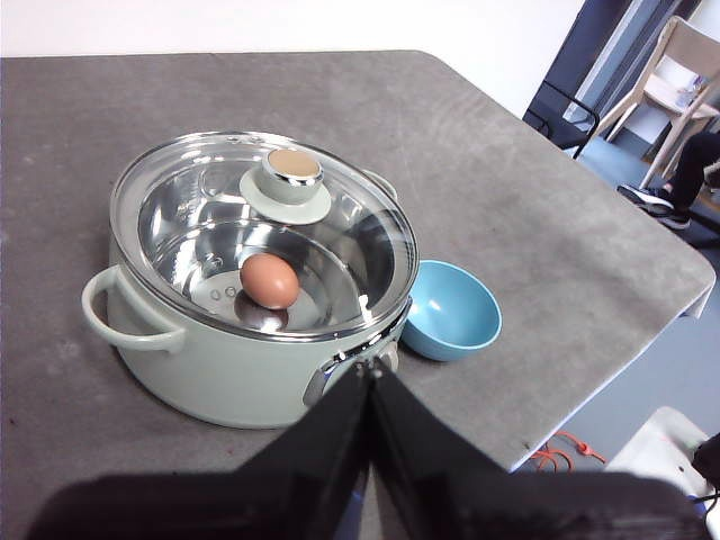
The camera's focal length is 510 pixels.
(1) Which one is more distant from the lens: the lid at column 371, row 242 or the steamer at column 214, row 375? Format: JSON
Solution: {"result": "lid"}
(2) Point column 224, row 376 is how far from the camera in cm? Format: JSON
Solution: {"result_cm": 35.1}
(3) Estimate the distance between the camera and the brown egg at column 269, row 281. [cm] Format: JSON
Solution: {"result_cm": 43.2}
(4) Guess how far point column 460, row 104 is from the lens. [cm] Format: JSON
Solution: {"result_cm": 104.2}
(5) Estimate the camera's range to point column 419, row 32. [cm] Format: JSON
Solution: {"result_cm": 117.7}
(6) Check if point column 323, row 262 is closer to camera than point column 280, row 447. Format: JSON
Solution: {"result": false}
